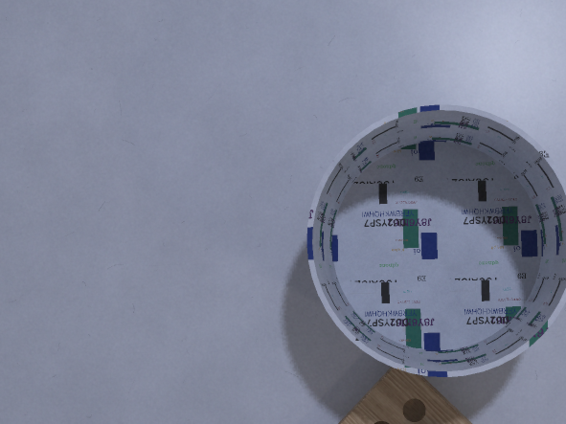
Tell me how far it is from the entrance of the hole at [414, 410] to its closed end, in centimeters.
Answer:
1.4 centimetres
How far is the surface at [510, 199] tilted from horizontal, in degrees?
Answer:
0 deg
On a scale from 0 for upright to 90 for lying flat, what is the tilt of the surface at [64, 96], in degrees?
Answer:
90 deg
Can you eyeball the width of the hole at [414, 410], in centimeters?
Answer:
1.9 centimetres
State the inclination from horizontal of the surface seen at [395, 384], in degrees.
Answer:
0 deg
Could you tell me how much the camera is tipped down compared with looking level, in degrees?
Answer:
82 deg
